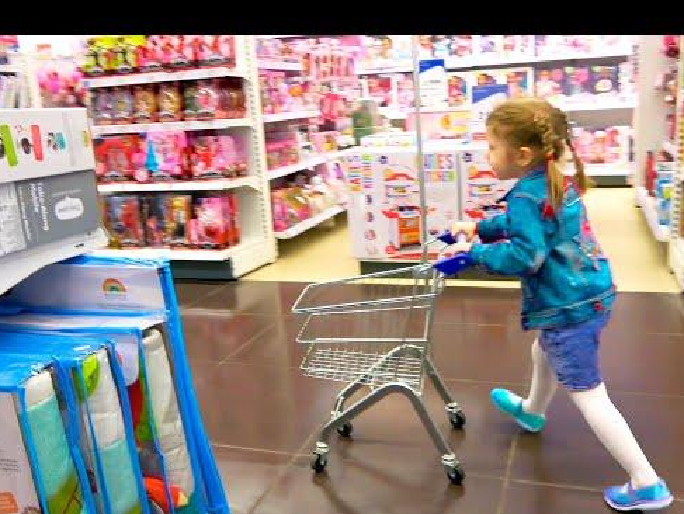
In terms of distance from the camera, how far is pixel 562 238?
6.49ft

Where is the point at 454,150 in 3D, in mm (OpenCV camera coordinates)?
(735, -691, 4524)

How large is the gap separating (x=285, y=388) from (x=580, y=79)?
21.4ft

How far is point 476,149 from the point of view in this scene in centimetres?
448

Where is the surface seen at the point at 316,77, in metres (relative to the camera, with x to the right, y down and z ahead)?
(-0.24, -1.74, 6.86)

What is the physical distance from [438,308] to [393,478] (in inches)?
76.2

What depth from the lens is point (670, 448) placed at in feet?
7.83

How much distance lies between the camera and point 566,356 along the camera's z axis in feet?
6.61

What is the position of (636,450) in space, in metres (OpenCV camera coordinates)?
(0.87, 0.57, 1.99)

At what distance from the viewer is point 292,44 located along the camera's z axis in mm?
6296

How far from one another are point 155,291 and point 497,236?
1096mm

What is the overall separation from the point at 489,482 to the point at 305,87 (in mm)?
4853

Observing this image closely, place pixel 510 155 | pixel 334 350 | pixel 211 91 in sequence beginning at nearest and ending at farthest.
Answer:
1. pixel 510 155
2. pixel 334 350
3. pixel 211 91

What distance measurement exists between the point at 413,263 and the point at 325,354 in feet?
8.07

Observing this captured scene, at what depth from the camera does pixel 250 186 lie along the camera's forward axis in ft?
17.5

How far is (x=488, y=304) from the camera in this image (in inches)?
165

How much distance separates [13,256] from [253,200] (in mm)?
3979

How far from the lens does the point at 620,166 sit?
8.12 meters

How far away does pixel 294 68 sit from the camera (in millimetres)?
6024

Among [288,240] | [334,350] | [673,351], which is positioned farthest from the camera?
[288,240]

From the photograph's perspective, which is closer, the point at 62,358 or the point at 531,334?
the point at 62,358

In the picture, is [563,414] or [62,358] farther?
[563,414]

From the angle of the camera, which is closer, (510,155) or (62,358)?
(62,358)
